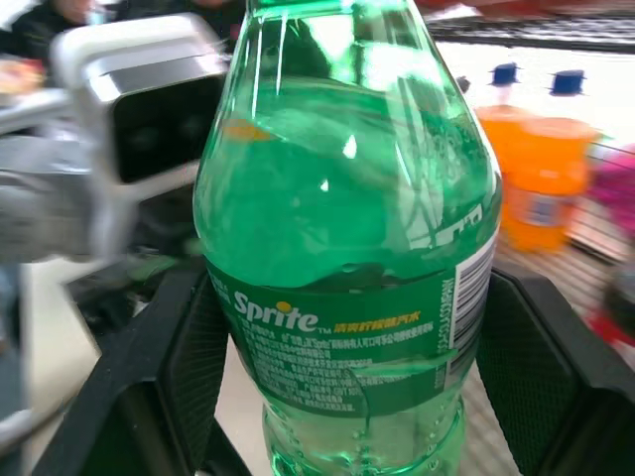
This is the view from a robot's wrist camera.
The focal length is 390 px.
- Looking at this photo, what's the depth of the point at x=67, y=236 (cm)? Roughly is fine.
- About 20 cm.
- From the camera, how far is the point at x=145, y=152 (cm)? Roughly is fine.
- About 12 cm.
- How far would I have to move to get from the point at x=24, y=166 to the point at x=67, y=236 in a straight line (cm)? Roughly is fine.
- About 4 cm.
